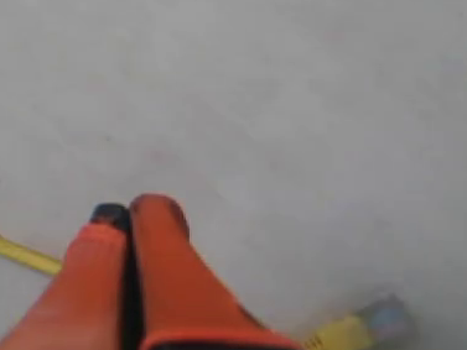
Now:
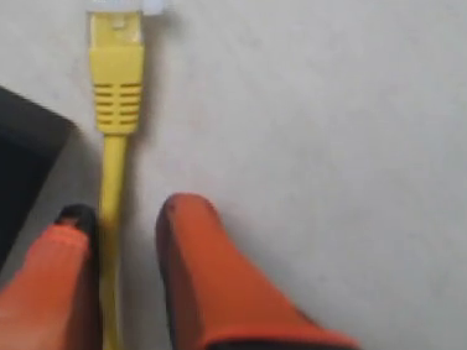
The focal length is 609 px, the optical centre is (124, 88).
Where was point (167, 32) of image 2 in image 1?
out of view
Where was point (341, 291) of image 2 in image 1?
[67, 88]
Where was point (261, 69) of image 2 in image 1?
out of view
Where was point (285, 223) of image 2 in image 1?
[18, 58]
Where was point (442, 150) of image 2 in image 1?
out of view
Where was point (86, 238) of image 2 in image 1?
on the gripper
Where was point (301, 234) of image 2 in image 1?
[30, 61]
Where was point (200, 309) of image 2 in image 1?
on the gripper
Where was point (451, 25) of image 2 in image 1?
out of view
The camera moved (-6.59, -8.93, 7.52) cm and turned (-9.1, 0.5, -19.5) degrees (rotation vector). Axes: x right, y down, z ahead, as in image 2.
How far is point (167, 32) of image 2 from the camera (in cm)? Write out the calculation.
Match in image 1: out of view, so can't triangulate
Depth by eye ~ 13.6 cm
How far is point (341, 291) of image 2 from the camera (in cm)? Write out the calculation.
Match in image 1: (67, 88)
Lens distortion: small
With the camera's turn undone = (67, 88) rotated by (9.1, -0.5, 19.5) degrees = (81, -28)
Disparity in y = -28 - 291 = -319 px
Pixels from centre = -28 - 88 = -116 px
Depth = (focal length * move down - pixels from centre * move ahead) / disparity = (609 * (-8.93) - (-116) * 7.52) / (-319) = (-5438.37 - (-872.32)) / (-319) = -4566.05 / (-319) = 14.3 cm
